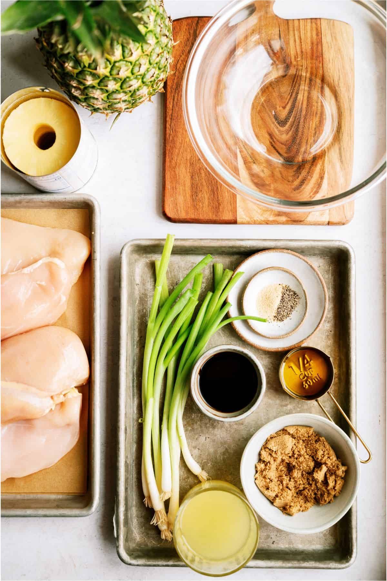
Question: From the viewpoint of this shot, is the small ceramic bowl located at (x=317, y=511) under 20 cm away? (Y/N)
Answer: N

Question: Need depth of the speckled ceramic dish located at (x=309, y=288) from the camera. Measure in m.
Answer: Maybe 0.607 m.

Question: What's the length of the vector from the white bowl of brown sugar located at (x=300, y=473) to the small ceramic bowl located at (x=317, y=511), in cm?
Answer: About 4.0 cm.

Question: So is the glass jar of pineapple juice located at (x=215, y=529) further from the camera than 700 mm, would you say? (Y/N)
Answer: N

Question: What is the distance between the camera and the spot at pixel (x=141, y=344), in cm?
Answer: Roughly 61.7 cm.

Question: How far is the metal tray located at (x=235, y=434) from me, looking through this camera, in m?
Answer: Its depth is about 0.607 m.

